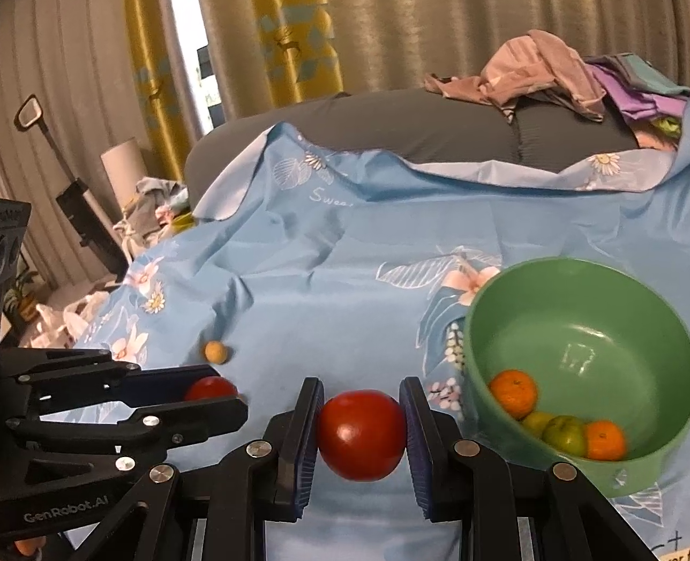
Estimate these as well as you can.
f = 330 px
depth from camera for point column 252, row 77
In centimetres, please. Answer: Approx. 94.8cm
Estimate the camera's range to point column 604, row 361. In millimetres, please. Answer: Approx. 234mm
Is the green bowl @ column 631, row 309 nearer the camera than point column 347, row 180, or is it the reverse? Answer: The green bowl @ column 631, row 309
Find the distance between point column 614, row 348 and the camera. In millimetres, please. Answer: Approx. 234mm
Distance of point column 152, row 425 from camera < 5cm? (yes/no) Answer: No
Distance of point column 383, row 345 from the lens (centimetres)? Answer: Approx. 32.8cm
